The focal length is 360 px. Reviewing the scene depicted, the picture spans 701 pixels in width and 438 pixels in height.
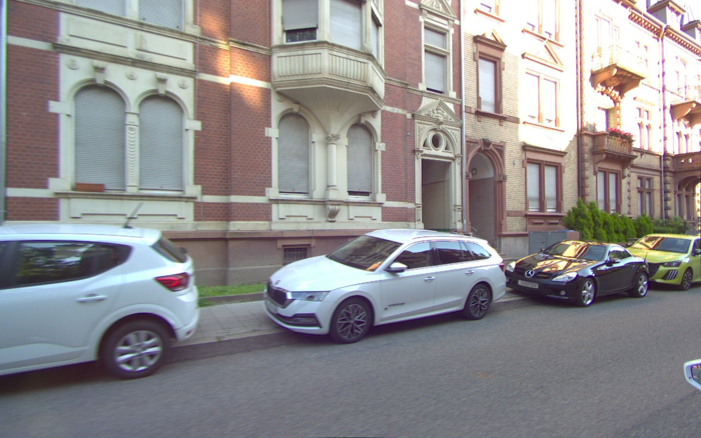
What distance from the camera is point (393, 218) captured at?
37.7 feet

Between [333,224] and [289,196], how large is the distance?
1.52 meters

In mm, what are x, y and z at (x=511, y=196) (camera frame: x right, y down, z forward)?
(6552, -982, 14900)

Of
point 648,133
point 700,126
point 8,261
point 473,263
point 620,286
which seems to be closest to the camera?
point 8,261

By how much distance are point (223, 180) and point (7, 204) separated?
13.6 feet

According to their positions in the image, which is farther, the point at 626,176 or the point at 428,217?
the point at 626,176

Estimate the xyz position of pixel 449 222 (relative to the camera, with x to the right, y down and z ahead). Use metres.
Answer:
(3.56, 0.04, 13.34)

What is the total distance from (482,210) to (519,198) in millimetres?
1646

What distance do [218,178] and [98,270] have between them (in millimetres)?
5684

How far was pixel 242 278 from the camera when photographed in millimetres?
9032

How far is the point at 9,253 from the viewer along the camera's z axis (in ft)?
11.0

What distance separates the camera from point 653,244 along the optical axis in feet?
35.0

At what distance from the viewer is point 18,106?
7.16m

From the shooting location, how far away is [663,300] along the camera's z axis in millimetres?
7814

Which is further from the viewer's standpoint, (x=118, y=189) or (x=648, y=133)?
(x=648, y=133)

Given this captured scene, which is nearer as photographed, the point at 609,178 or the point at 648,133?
the point at 609,178

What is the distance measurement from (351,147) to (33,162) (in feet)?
24.6

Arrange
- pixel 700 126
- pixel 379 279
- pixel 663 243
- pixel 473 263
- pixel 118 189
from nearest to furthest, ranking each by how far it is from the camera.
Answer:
pixel 379 279 → pixel 473 263 → pixel 118 189 → pixel 663 243 → pixel 700 126

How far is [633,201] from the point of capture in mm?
20689

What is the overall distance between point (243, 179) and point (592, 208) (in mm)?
14657

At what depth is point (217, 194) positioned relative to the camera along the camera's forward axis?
29.7ft

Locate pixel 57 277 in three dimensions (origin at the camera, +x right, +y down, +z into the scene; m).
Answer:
(-2.86, 0.52, 3.48)

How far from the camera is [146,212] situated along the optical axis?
8287 millimetres
